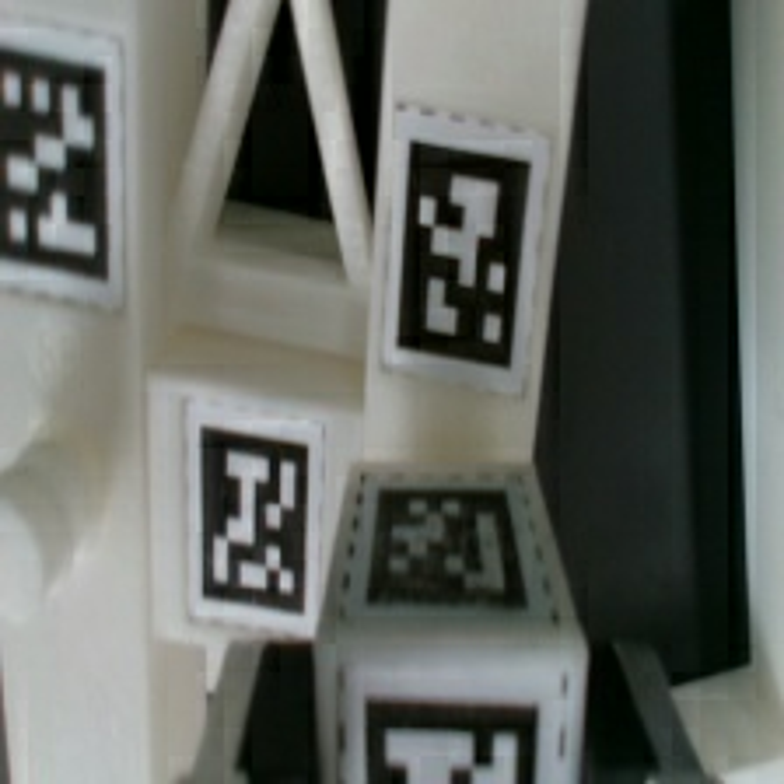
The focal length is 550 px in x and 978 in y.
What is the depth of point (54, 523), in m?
0.097
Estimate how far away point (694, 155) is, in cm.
18.2
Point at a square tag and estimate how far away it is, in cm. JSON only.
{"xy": [470, 194], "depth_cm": 9.5}
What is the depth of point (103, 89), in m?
0.095
